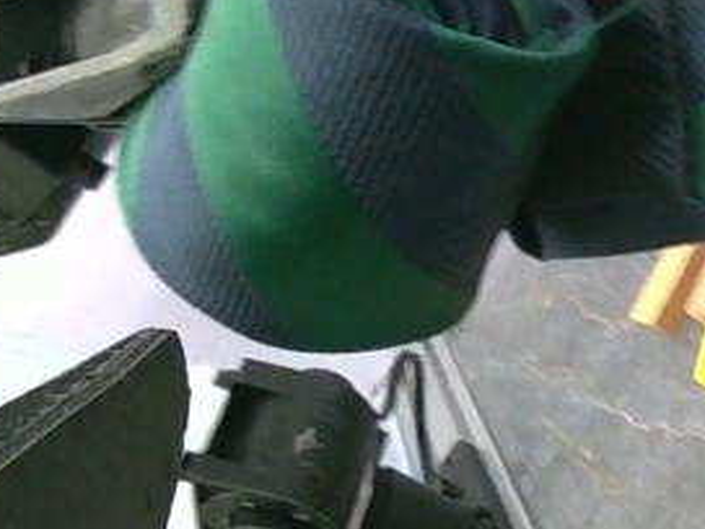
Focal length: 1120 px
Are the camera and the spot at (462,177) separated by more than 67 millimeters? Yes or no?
yes
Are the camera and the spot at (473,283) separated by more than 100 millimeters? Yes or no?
yes
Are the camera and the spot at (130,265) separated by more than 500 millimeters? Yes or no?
yes
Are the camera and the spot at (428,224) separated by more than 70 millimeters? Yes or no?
yes
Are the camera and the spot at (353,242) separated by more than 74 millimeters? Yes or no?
yes
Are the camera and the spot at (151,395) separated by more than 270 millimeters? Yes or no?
no
